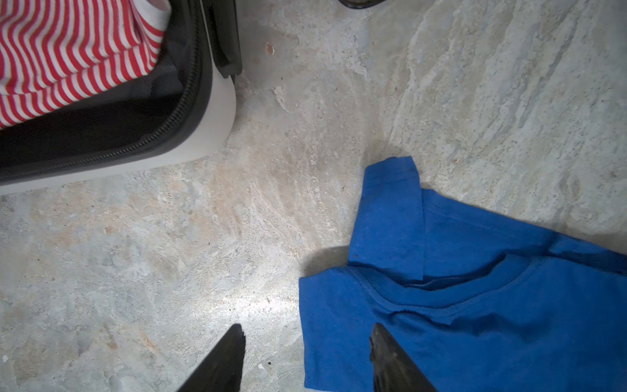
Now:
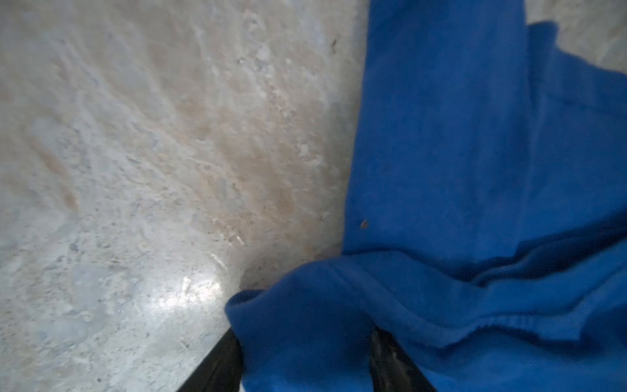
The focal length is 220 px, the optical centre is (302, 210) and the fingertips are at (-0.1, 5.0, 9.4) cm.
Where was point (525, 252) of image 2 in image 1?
[428, 280]
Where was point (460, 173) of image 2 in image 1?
[394, 241]
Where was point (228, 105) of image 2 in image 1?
[301, 205]
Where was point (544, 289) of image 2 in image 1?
[433, 296]
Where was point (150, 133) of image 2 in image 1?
[272, 212]
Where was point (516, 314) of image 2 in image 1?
[422, 306]
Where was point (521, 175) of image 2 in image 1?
[421, 245]
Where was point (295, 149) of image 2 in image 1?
[325, 223]
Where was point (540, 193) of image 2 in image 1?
[432, 254]
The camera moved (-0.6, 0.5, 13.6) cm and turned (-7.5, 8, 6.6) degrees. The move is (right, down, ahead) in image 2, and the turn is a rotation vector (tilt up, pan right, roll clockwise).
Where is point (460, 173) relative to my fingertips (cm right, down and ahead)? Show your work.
In image 1: (394, 241)
Lens distortion: small
Without the rotation = (394, 241) rotated by (7.5, -8, -6.6) degrees = (360, 203)
Shift in x = 360 − 460 = -100 px
Pixels from centre = 360 − 302 = 58 px
Depth = (focal length × move right − pixels from centre × move ahead) / shift = (220 × (-0.6) − 58 × 13.6) / (-100) = (-132 − 788.8) / (-100) = -920.8 / (-100) = 9.2 cm
Right of the camera = (x − centre x) × depth / focal length = (460 − 302) × 9.2 / 220 = 6.6 cm
Down from the camera = (y − centre y) × depth / focal length = (173 − 210) × 9.2 / 220 = -1.5 cm
Offset = (right, down, depth) − fingertips = (6.6, -1.5, 9.2) − (-0.1, 5.0, 9.4) = (6.7, -6.5, -0.2) cm
Would the fingertips close on that exact spot? no
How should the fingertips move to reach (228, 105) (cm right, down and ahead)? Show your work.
In image 1: (301, 205)
Lens distortion: small, but non-square pixels can throw off triangulation
Depth by eye ≈ 8.2 cm
Right of the camera ≈ -2.8 cm
Down from the camera ≈ -3.7 cm
Offset = (right, down, depth) − fingertips = (-2.8, -3.7, 8.2) − (-0.1, 5.0, 9.4) = (-2.7, -8.7, -1.2) cm
Would the fingertips close on that exact spot? no
